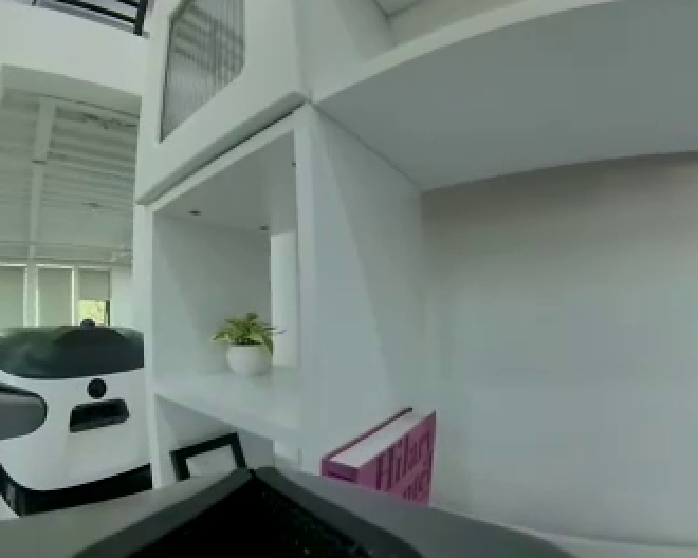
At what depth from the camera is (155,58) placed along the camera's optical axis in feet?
1.25

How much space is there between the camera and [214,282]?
43.5 cm

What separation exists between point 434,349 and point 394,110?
0.31 meters

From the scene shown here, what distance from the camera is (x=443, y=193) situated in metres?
0.44

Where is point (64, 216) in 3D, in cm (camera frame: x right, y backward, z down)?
(-324.3, -280.5, -85.3)

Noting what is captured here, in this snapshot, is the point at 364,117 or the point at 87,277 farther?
the point at 87,277

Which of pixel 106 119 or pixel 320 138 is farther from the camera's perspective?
pixel 106 119

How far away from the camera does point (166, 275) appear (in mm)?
372

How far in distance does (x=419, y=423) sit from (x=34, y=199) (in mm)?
3766

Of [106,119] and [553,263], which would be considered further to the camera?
[106,119]

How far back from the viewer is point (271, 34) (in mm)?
238

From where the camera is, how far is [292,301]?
538mm

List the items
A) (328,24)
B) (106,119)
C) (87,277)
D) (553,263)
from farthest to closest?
(87,277), (106,119), (553,263), (328,24)

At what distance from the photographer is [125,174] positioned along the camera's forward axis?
238.4 centimetres

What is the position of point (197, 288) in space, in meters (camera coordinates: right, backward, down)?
(-0.208, -0.410, 0.010)

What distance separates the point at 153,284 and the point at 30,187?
3.21m

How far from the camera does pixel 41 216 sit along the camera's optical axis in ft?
8.63

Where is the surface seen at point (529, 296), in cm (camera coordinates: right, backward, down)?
(21.7, -37.9, 1.7)

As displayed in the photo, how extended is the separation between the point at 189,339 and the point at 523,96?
1.454 ft

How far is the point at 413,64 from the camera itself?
196 mm

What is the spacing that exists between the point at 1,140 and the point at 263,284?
258.3 centimetres

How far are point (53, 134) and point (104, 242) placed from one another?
9.010 ft

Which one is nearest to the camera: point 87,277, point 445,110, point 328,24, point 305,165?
point 305,165
